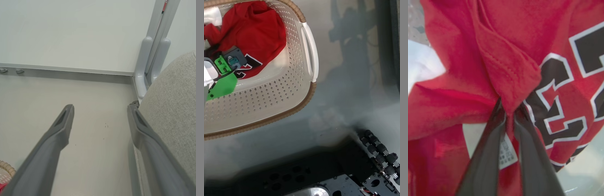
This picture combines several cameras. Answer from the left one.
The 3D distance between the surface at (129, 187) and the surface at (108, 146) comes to 122 mm.
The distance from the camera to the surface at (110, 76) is 706 mm.
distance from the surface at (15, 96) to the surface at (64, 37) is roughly 327 mm
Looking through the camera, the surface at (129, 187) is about 348 mm away.
